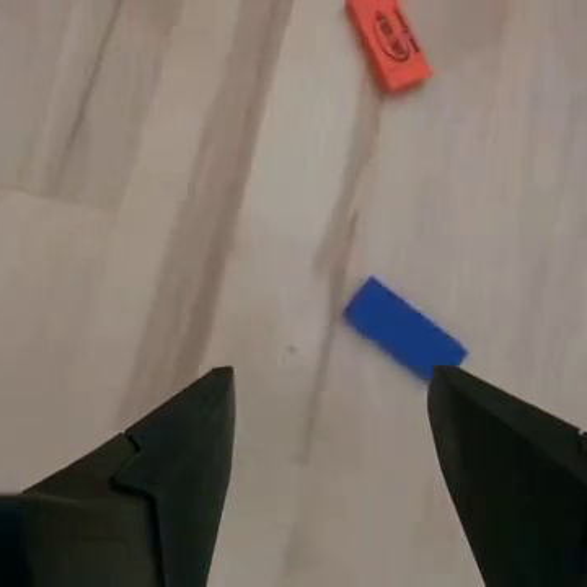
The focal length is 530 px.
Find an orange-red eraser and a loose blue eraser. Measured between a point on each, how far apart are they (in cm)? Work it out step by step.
Orange-red eraser: pixel (385, 39), depth ≈ 22.1 cm
Loose blue eraser: pixel (403, 326), depth ≈ 20.3 cm
Difference across the image ≈ 12.0 cm
Depth difference = 22.1 - 20.3 = 1.8 cm
Total distance = √(difference across the image² + depth difference²) = √(12.0² + 1.8²) = 12.1 cm
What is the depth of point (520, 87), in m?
0.228
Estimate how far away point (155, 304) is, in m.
0.203
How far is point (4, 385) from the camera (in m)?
0.195
